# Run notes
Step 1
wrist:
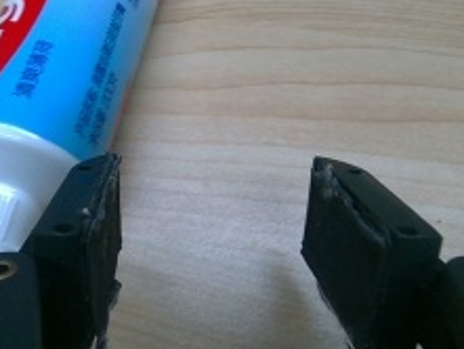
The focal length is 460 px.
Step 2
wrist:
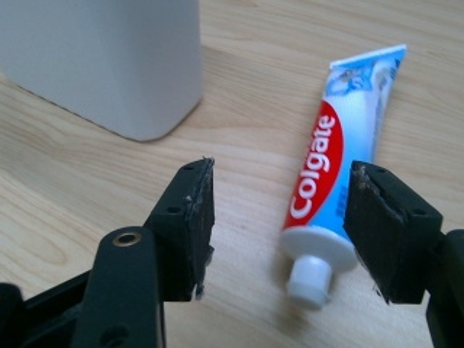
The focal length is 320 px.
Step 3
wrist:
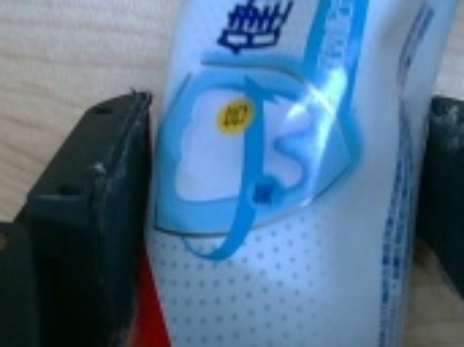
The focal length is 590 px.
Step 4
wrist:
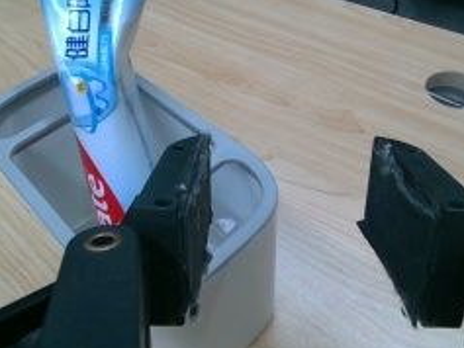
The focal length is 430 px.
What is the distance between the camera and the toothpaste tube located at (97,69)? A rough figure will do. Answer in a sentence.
In camera coordinates, the toothpaste tube located at (97,69) has a depth of 17 cm.
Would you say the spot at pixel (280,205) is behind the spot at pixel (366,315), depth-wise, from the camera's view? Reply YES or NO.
YES
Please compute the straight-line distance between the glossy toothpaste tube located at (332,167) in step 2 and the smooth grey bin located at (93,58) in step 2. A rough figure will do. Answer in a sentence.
From the glossy toothpaste tube located at (332,167) in step 2 to the smooth grey bin located at (93,58) in step 2 it is 13 cm.
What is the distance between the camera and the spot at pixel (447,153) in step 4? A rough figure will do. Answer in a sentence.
As far as I can tell, the spot at pixel (447,153) in step 4 is 31 cm from the camera.
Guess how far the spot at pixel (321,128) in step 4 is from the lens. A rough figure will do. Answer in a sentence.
The photo places the spot at pixel (321,128) in step 4 at a depth of 34 cm.
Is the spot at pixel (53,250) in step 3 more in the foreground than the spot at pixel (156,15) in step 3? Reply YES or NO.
YES
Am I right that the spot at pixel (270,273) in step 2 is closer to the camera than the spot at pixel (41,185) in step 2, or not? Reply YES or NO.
YES
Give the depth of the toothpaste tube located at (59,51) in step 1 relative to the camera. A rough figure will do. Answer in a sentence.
The photo places the toothpaste tube located at (59,51) in step 1 at a depth of 11 cm.
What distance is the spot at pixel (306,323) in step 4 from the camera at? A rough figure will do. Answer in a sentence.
The camera is separated from the spot at pixel (306,323) in step 4 by 25 cm.
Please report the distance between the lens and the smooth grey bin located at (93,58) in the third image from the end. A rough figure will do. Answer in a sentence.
Relative to the camera, the smooth grey bin located at (93,58) in the third image from the end sits at a depth of 16 cm.
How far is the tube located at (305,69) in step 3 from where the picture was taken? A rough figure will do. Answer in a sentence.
The tube located at (305,69) in step 3 sits 7 cm from the camera.
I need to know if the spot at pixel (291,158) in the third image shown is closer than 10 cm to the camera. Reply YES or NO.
YES
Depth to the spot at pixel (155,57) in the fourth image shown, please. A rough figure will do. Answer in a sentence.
From the lens, the spot at pixel (155,57) in the fourth image shown is about 41 cm away.
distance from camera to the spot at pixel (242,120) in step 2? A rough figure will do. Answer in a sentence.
The spot at pixel (242,120) in step 2 is at a depth of 22 cm.
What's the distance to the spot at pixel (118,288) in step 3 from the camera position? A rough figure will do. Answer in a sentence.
As far as I can tell, the spot at pixel (118,288) in step 3 is 8 cm from the camera.
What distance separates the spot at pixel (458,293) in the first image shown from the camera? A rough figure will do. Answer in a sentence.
Measured from the camera, the spot at pixel (458,293) in the first image shown is 7 cm away.
